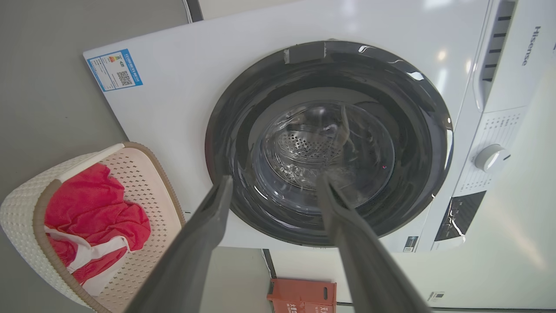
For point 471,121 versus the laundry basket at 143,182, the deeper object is the laundry basket at 143,182.
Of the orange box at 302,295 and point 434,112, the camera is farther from the orange box at 302,295.
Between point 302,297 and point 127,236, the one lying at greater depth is point 302,297.
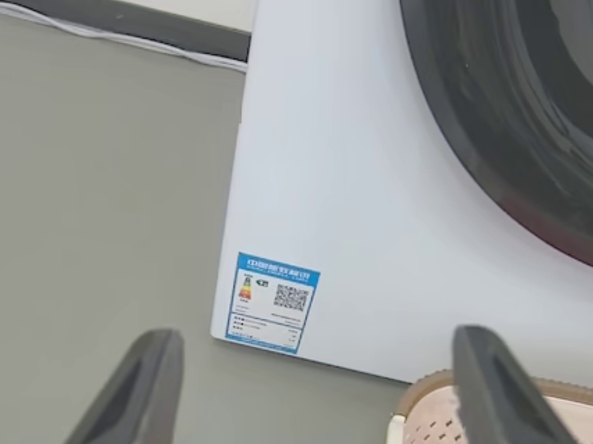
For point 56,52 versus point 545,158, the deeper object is point 56,52.
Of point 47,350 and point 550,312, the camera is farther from point 47,350.
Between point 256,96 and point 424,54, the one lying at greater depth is point 256,96.
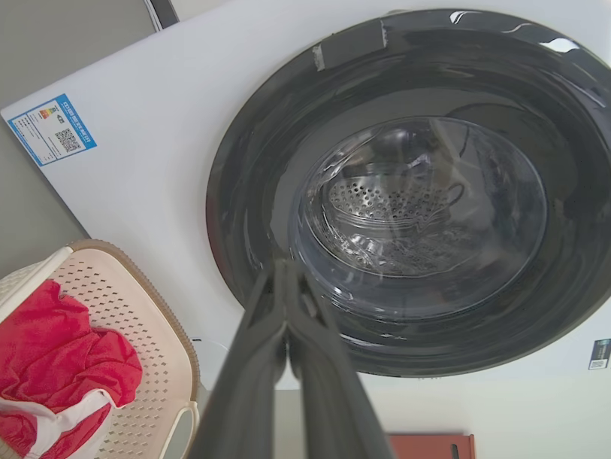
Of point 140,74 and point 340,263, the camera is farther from point 340,263.
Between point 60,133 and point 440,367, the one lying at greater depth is point 440,367.
